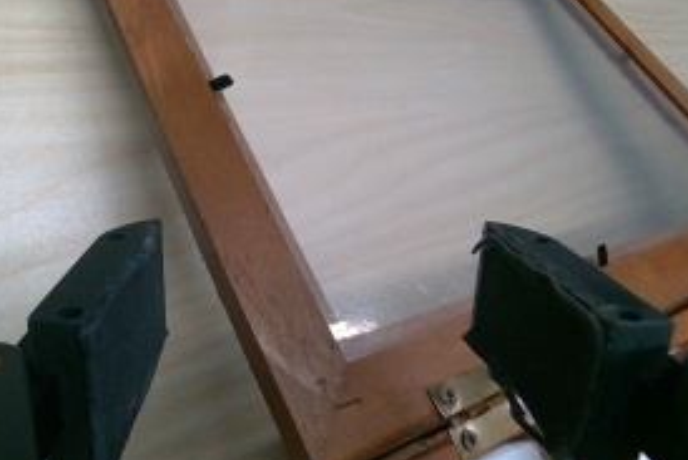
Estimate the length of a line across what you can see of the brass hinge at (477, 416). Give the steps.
Actual span ~ 1.5 cm
Opposite edges: (457, 376), (492, 445)
Apparent span = sqrt((492 - 457)**2 + (445 - 376)**2) = 77 px
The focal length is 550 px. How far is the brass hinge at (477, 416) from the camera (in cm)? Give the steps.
Depth = focal length * actual span / apparent span = 550 * 1.5 / 77 = 10.7 cm
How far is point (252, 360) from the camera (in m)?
0.111
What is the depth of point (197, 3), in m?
0.196
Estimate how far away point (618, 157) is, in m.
0.271
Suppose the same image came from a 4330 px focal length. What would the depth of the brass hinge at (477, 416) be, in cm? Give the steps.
Depth = focal length * actual span / apparent span = 4330 * 1.5 / 77 = 84.4 cm
